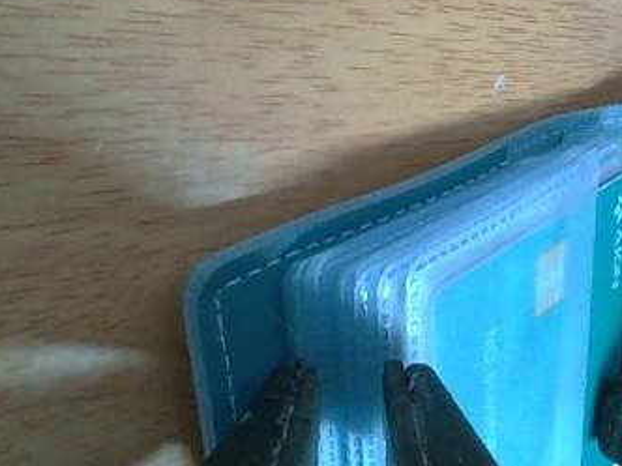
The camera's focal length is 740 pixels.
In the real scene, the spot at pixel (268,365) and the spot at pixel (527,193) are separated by 45 millimeters, point to point.
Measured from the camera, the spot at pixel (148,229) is 88 millimeters away.
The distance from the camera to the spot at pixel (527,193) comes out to 108 millimeters.
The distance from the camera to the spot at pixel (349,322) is 94 millimeters.
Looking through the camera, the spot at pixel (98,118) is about 80 millimeters away.
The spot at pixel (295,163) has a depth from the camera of 98 millimeters.
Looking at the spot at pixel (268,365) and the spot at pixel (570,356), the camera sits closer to the spot at pixel (268,365).
